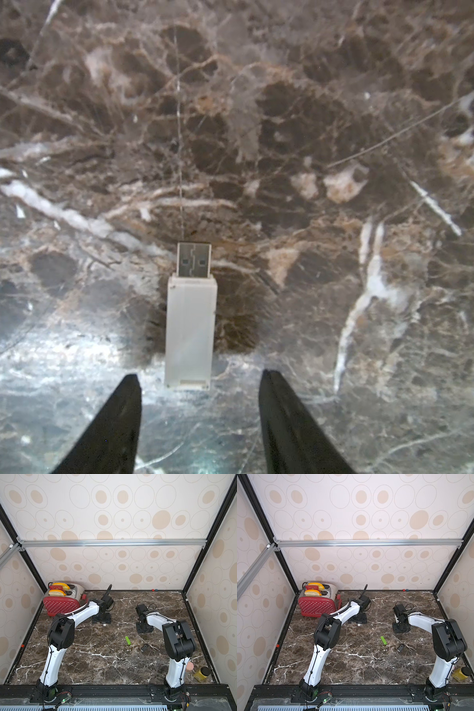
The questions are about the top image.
My fingers need to get to the white usb drive at (190, 328). Left or right, up or down, forward or back, by how much each?
Left: 0.5 centimeters, up: 1.6 centimeters, forward: 1.0 centimeters.
